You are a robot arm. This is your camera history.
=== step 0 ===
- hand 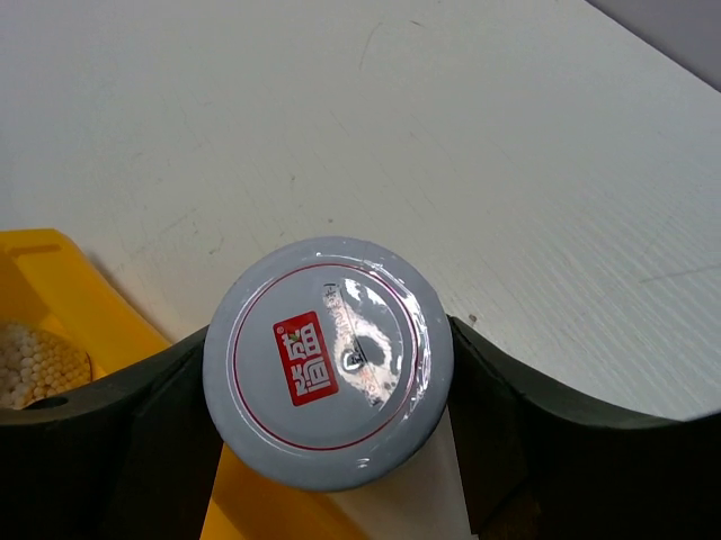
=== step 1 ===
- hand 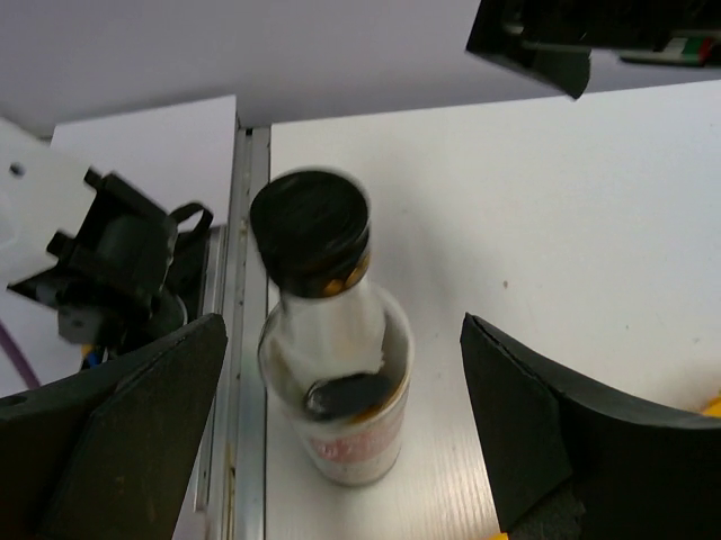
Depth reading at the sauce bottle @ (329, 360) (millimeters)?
~155 mm.

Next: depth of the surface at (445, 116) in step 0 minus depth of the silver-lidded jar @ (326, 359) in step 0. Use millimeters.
~139 mm.

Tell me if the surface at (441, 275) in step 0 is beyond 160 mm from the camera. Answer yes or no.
Yes.

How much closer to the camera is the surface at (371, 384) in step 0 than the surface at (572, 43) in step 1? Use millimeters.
56 mm.

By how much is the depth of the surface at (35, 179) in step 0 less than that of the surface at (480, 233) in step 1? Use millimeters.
129 mm.

